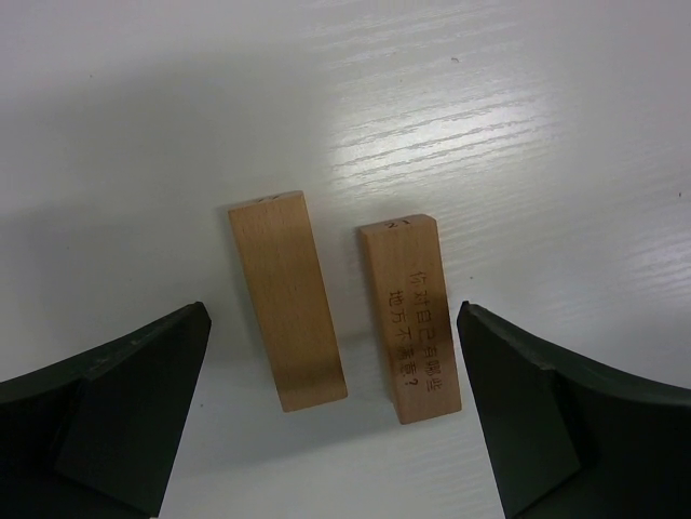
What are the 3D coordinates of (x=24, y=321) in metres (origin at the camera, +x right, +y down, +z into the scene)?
(-0.112, 0.021, 0.144)

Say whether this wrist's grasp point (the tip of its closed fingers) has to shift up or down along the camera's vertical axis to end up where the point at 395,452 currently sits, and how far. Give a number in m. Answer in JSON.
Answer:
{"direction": "down", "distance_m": 0.062}

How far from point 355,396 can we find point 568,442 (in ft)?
0.33

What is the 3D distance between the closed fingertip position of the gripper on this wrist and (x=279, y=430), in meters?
0.06

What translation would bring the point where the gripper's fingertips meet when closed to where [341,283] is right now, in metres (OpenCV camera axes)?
(0.004, -0.010, 0.006)

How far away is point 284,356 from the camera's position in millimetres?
150

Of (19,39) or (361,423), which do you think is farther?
(361,423)

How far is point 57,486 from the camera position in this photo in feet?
0.24

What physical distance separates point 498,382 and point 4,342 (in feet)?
0.53

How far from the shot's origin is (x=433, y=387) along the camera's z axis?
0.514ft

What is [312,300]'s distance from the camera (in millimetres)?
145

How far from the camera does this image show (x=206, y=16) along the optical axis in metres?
0.13

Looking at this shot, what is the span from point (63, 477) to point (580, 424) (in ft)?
0.30

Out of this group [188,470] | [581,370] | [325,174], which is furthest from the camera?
[188,470]

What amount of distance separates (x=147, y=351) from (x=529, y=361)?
91 millimetres

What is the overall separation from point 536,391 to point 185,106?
5.06 inches

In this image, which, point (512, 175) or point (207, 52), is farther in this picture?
point (512, 175)

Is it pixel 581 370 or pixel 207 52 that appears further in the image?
pixel 207 52

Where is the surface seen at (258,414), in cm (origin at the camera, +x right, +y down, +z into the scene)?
(-3.5, 6.0, 16.4)

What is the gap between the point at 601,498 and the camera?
0.07m

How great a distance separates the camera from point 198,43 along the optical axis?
0.13 meters

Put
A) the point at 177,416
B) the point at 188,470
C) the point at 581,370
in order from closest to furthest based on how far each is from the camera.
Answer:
1. the point at 581,370
2. the point at 177,416
3. the point at 188,470

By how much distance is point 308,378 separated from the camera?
0.500 feet

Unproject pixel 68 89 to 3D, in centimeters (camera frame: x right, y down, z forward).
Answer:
(-8.7, -5.3, 13.0)

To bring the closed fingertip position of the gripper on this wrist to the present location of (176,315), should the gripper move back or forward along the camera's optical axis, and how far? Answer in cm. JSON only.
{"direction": "back", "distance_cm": 1.9}

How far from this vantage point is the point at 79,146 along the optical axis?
0.439ft

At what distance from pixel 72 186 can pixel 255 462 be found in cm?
12.2
